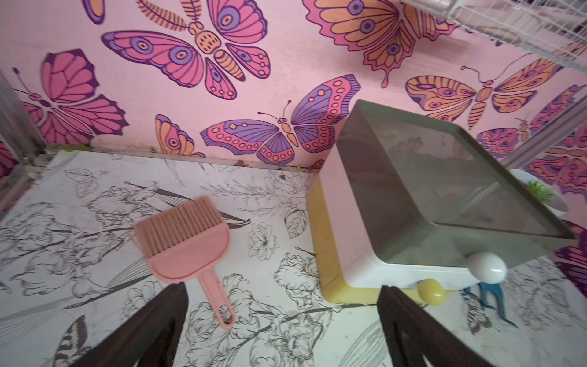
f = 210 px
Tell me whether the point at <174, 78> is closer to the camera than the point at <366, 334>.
No.
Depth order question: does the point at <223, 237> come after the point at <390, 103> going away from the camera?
No.
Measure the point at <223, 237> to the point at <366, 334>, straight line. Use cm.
25.5 cm.
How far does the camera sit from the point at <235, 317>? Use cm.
27.0 cm.
